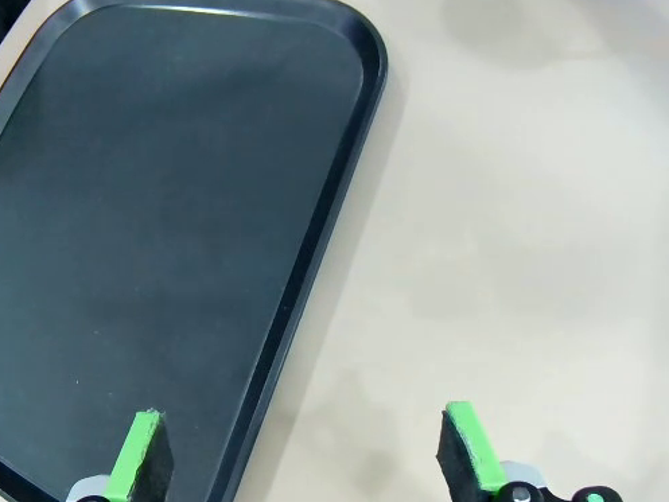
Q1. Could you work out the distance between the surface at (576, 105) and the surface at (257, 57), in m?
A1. Close to 0.198 meters.

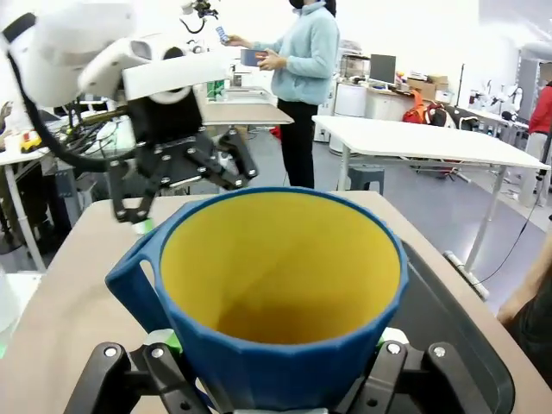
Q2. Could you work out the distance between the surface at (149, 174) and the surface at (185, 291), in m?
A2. Close to 0.210 meters.

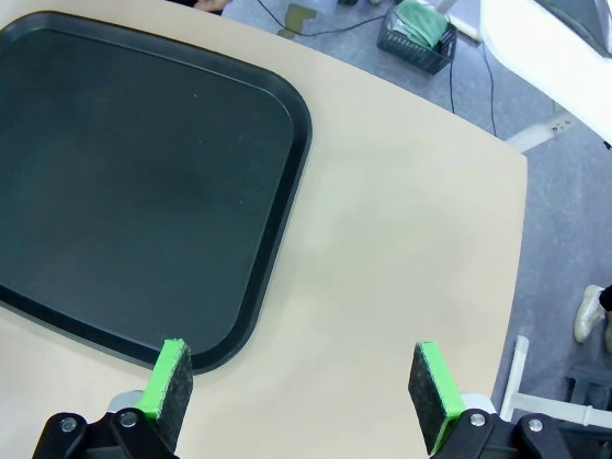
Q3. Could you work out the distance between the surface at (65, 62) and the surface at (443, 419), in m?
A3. Close to 0.393 meters.

